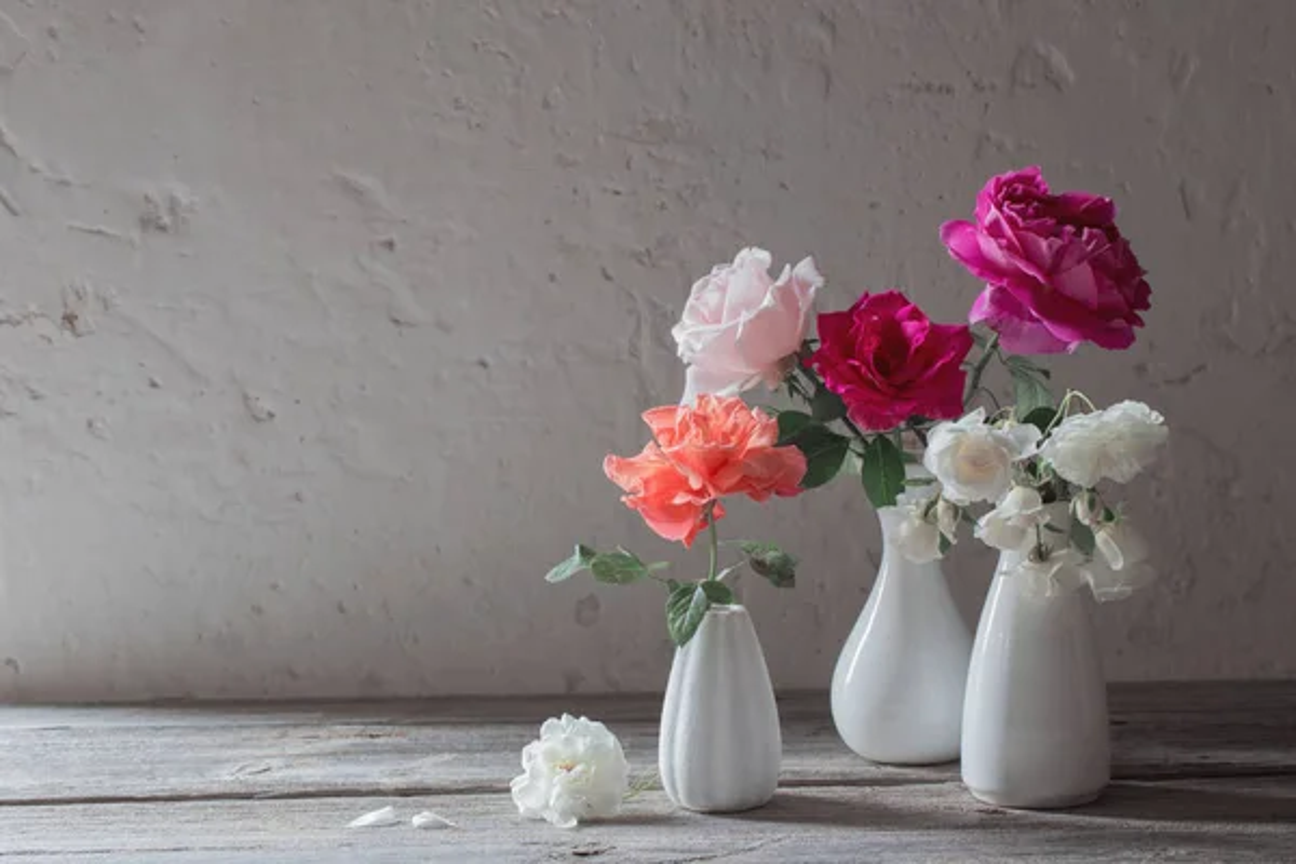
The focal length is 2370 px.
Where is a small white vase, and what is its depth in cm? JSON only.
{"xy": [1035, 698], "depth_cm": 137.2}
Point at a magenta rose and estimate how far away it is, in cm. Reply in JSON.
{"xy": [1048, 266], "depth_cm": 132.6}
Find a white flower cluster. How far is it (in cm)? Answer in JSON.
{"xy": [1040, 495], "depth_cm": 133.3}
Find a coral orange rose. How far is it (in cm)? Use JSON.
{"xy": [703, 465], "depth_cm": 133.2}
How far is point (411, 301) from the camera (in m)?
1.806
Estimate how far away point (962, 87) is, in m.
1.813
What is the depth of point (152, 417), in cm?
180.9
